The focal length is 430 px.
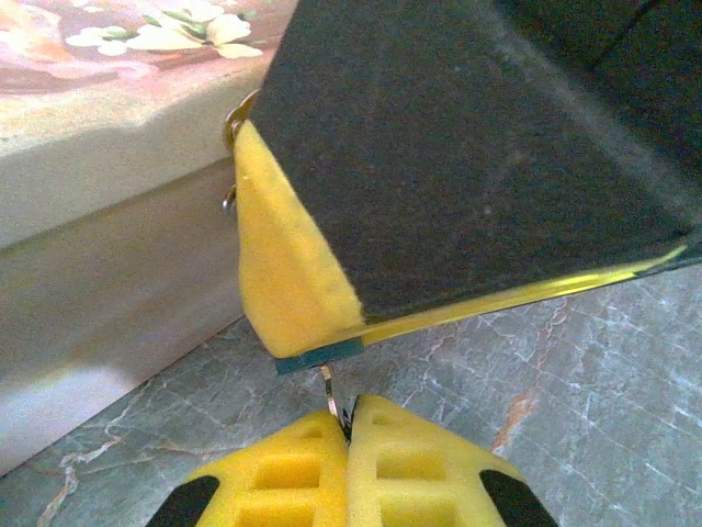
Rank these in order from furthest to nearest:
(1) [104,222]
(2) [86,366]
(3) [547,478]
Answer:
(3) [547,478], (2) [86,366], (1) [104,222]

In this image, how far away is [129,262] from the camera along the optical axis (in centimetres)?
8.8

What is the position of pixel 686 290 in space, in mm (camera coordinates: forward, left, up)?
(182, -145, -11)

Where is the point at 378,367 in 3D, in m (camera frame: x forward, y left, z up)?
(0.141, -0.011, -0.034)

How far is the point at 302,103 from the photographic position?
0.062 metres

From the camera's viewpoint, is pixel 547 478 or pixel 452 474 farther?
pixel 547 478

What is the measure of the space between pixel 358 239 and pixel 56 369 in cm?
8.0

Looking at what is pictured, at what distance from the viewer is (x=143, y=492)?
110 millimetres

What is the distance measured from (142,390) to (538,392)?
0.125 meters

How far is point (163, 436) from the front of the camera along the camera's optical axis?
0.392 ft

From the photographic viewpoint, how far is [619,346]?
15.9 centimetres

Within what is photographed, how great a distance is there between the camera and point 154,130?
2.80 inches

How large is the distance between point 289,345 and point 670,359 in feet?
0.515

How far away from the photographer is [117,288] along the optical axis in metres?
0.090

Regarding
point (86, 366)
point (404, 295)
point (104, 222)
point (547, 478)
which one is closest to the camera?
point (404, 295)

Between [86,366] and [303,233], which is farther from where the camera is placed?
[86,366]

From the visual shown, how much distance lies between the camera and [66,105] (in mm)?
66

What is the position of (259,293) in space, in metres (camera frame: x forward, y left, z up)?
(0.076, 0.015, -0.005)

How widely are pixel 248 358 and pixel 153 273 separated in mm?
51

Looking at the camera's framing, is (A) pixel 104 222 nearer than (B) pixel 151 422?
Yes

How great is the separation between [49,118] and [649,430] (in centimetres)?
17.9

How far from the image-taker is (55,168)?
0.063 metres

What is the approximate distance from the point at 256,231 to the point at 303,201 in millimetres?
13
